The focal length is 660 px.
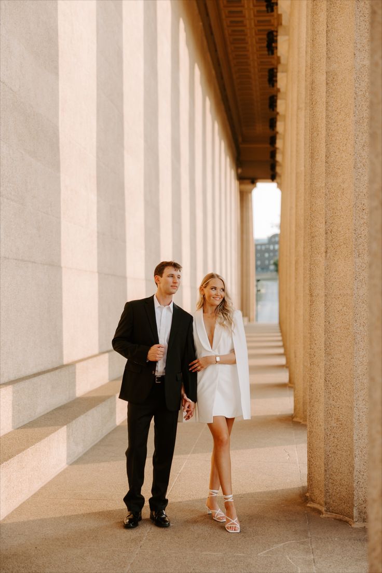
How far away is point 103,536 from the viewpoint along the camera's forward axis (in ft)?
17.7

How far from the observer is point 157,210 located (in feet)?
60.4

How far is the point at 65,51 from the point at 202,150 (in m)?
19.7

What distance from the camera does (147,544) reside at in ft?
17.1

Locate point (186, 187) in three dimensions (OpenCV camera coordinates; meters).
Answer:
(-0.17, -3.74, 24.72)

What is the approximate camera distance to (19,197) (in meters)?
8.38

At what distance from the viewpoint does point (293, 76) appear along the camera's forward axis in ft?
53.5

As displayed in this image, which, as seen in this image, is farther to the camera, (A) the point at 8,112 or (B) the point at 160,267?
(A) the point at 8,112

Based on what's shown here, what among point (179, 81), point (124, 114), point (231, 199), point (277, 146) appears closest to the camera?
point (124, 114)

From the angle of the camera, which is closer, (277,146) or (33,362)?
(33,362)

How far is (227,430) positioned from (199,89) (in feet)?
83.8

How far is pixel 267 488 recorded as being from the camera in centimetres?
687

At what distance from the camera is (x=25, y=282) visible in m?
8.52

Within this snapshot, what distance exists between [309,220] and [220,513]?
295 centimetres

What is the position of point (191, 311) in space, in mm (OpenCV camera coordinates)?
(30, 986, 25750)

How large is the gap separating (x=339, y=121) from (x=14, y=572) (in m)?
4.53

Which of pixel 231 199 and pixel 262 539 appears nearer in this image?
pixel 262 539

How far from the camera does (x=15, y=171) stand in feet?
27.1

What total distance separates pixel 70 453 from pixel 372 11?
7.17 meters

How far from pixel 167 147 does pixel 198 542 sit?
1625 cm

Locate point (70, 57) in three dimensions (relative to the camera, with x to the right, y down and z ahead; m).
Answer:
(-1.97, -3.74, 10.73)

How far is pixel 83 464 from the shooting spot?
793 cm

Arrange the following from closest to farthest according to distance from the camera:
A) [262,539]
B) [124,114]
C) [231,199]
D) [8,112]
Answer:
[262,539]
[8,112]
[124,114]
[231,199]
